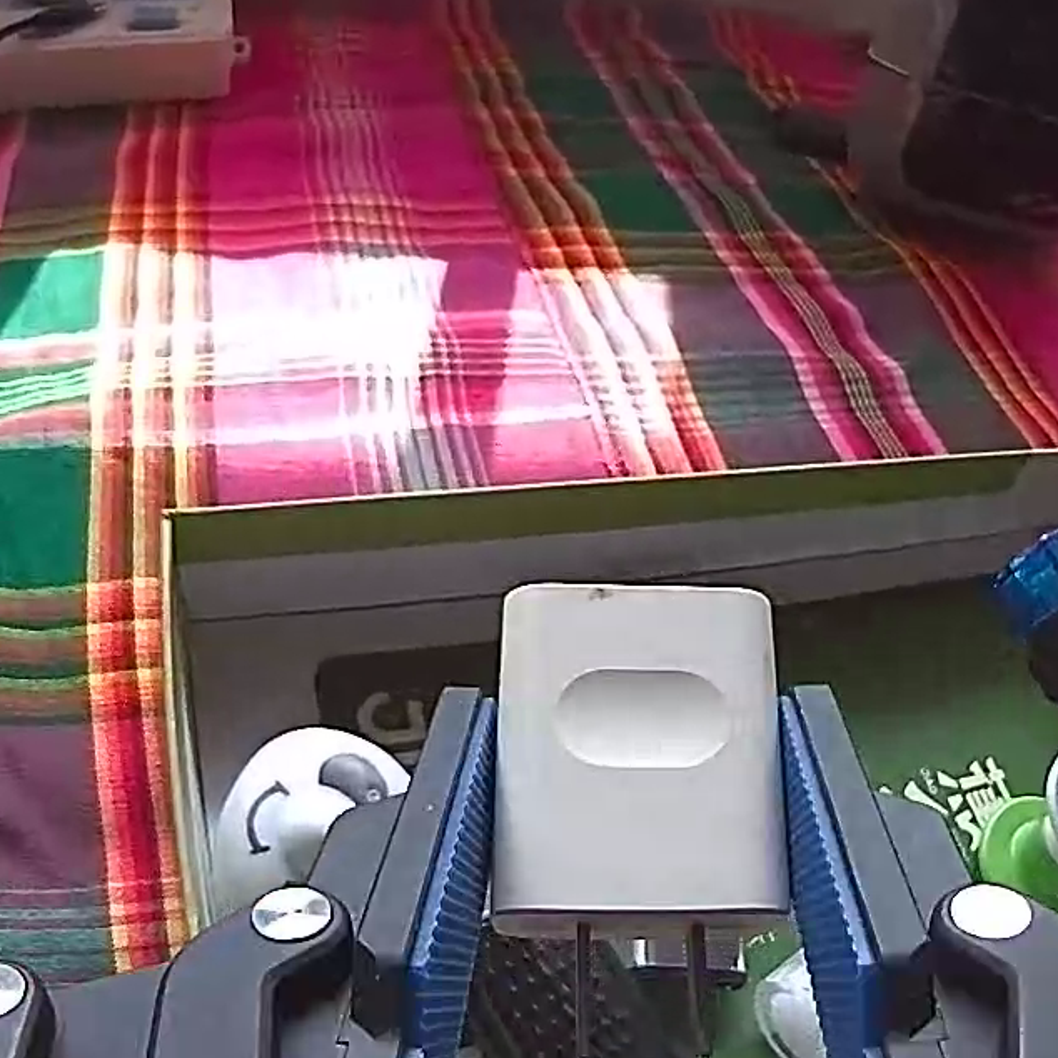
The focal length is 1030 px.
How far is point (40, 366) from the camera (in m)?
0.232
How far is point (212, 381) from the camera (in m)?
0.243
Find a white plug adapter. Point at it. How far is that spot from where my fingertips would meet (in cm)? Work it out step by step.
Where the fingertips would meet: pixel (624, 720), depth ≈ 13.1 cm
White plug adapter: pixel (643, 815), depth ≈ 10.5 cm
Forward = object depth - fingertip depth = 10.5 - 13.1 = -2.6 cm
Right of the fingertips ≈ 0.2 cm
Down from the fingertips ≈ 0.4 cm
Straight-line distance = sqrt(forward^2 + right^2 + down^2) = sqrt((-2.6)^2 + 0.2^2 + 0.4^2) = 2.6 cm
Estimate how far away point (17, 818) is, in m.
0.159
